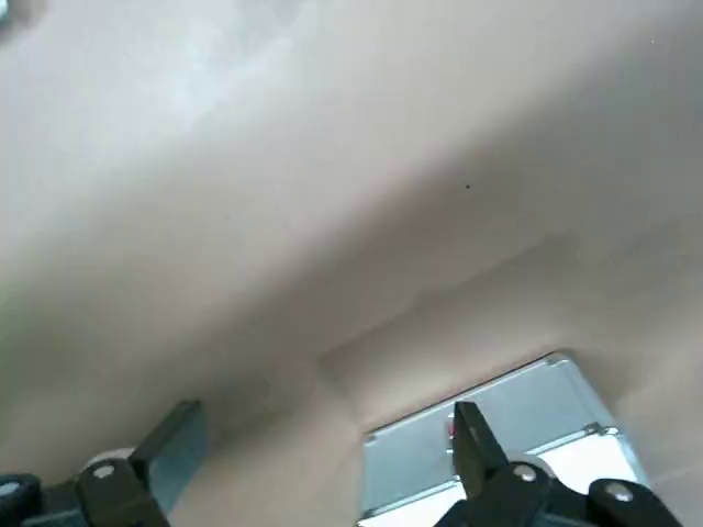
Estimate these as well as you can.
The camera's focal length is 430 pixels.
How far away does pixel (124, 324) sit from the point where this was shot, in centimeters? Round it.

Estimated at 47 centimeters.

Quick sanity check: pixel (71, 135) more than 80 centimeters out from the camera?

no

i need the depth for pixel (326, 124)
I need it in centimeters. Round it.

38 centimeters or so.

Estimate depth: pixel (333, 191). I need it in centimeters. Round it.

Depth: 40 centimeters.

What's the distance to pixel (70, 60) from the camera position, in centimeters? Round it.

Its depth is about 37 centimeters.

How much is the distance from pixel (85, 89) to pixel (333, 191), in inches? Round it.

approx 10 inches

